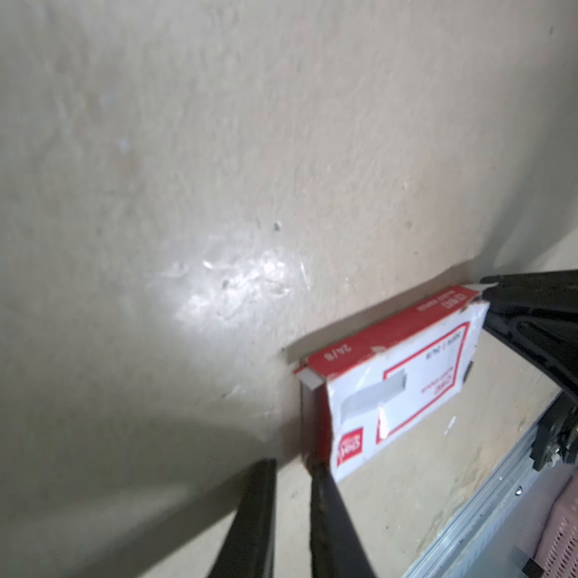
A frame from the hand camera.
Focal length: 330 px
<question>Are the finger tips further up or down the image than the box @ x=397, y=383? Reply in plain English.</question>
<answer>In the image, the finger tips appear further down.</answer>
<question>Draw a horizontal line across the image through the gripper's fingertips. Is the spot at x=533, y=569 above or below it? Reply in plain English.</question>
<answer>The spot at x=533, y=569 appears below the gripper's fingertips in the image.</answer>
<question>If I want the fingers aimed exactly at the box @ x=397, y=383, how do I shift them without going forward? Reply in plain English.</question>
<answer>It needs 3.3 cm right and 1.9 cm up.</answer>
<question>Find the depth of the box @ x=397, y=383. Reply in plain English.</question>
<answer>Depth: 10.1 cm.</answer>
